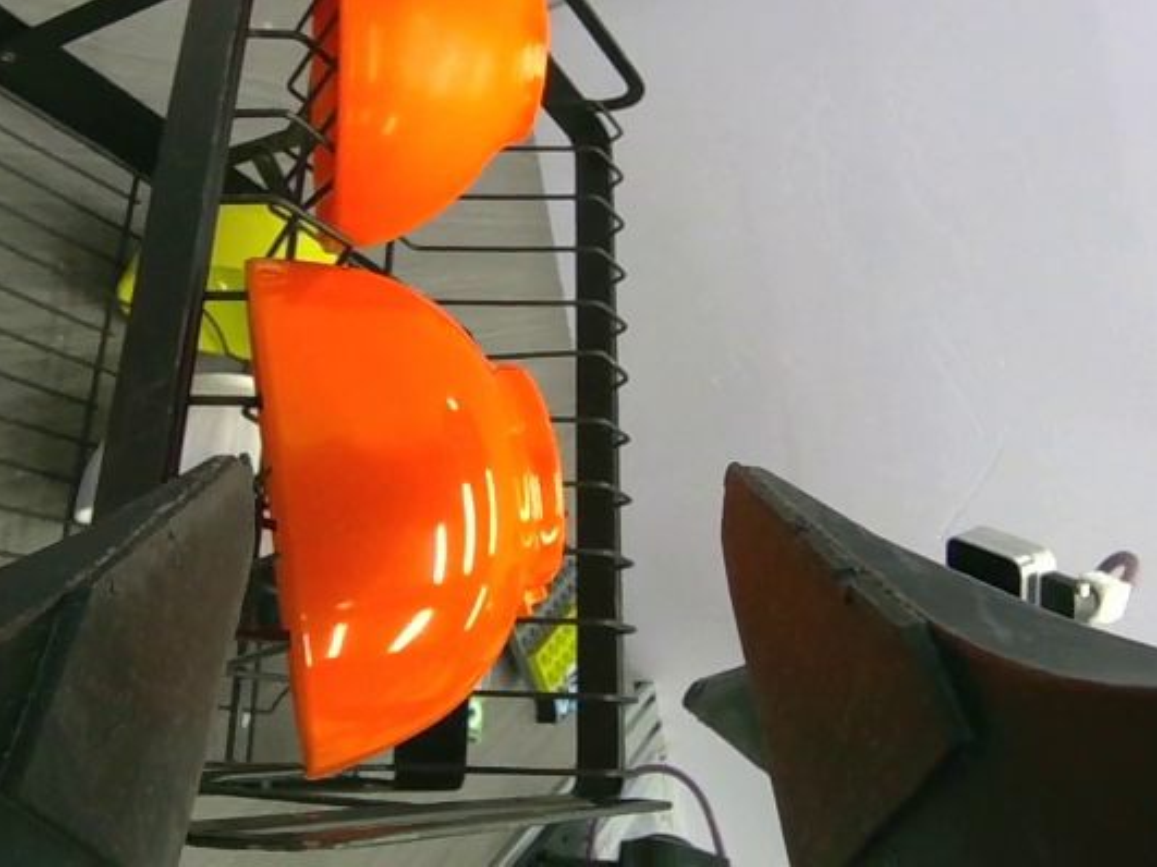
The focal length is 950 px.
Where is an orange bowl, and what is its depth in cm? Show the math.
Pixel: (393, 462)
Edges: (368, 272), (426, 726)
Size in pixels = √((426 − 368)² + (726 − 272)²) = 458 px
True size ≈ 9.0 cm
Distance from the camera = focal length × true size / size in pixels = 950 × 9.0 / 458 = 18.7 cm
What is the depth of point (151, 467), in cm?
17.5
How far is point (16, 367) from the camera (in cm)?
41.4
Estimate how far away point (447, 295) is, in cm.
76.4
